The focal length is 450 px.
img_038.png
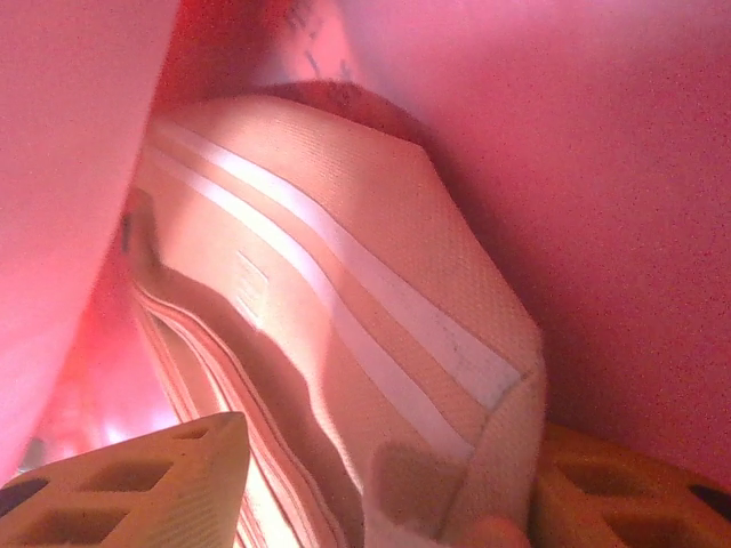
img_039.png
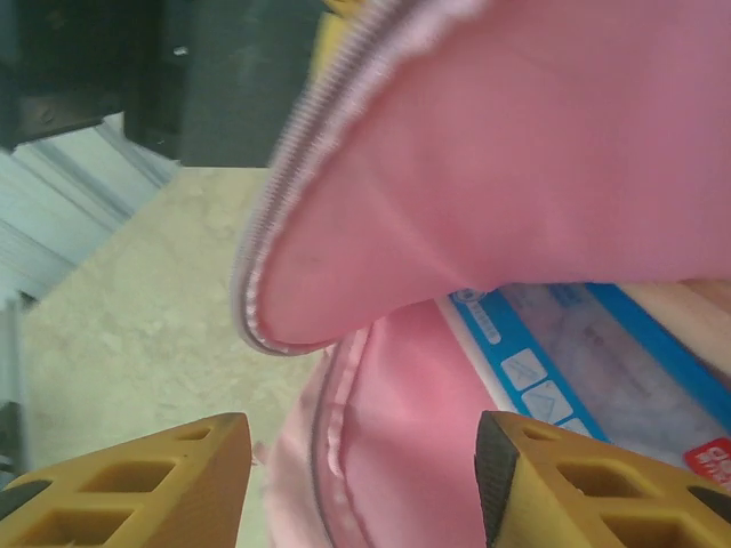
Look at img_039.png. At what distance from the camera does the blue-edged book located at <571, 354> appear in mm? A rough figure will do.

211 millimetres

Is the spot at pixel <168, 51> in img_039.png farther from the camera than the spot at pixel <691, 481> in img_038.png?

Yes

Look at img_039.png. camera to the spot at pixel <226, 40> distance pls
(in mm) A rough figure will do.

101 millimetres

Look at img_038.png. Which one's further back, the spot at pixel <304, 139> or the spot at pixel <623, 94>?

The spot at pixel <304, 139>

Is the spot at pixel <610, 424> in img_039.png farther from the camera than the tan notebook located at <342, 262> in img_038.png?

Yes

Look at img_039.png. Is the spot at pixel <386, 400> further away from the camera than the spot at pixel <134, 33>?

Yes

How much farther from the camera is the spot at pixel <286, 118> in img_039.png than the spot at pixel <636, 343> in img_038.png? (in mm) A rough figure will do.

33 millimetres

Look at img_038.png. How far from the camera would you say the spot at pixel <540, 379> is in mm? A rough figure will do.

64 millimetres

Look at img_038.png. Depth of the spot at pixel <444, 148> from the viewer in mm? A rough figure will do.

93 millimetres

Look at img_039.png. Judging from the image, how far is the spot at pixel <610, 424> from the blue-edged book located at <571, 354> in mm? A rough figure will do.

35 millimetres

